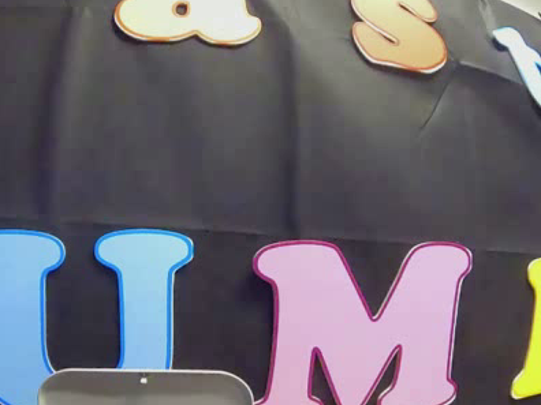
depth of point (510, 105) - 766 millimeters
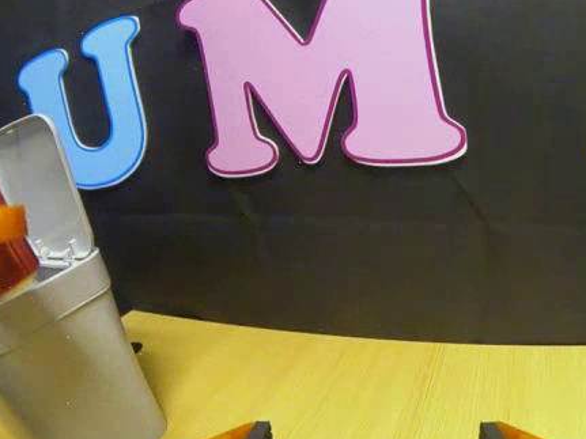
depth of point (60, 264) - 521 millimeters
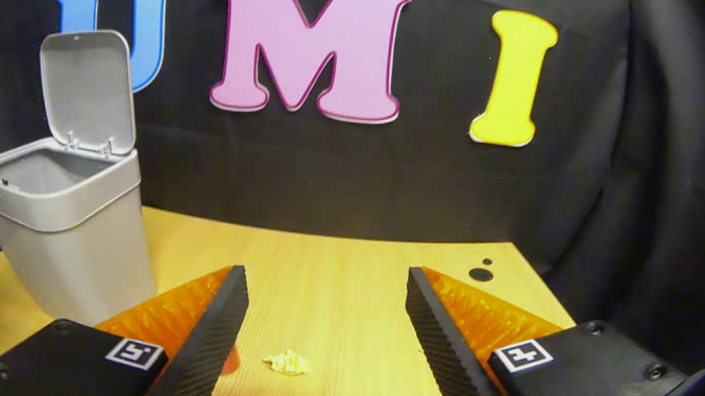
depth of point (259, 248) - 704 millimeters
